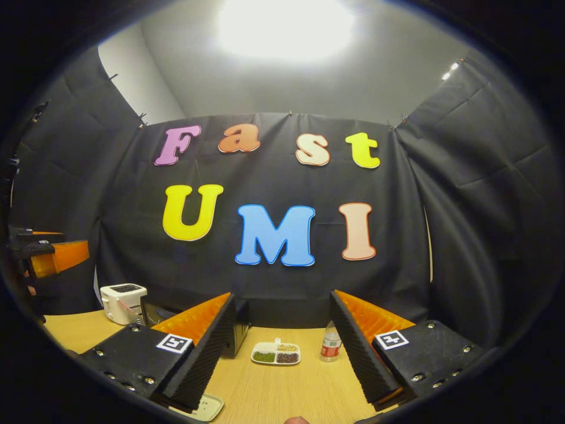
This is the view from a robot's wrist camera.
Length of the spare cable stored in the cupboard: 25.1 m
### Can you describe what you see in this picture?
Through a fisheye view, a gripper's two black and orange fingers reach over a wooden table with a divided dish, a bottle and a white appliance, in front of a black cloth with colourful letters on it.

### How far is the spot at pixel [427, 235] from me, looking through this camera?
Estimated at 73.2 cm.

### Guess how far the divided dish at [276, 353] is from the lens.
Around 43.2 cm.

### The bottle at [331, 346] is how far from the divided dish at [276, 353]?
I'd say 17.6 cm.

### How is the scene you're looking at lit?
It is lit by a very bright, overexposed light overhead.

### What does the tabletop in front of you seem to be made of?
Light-coloured wood

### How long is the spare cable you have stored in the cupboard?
The spare cable in the cupboard is 25.1 m long.

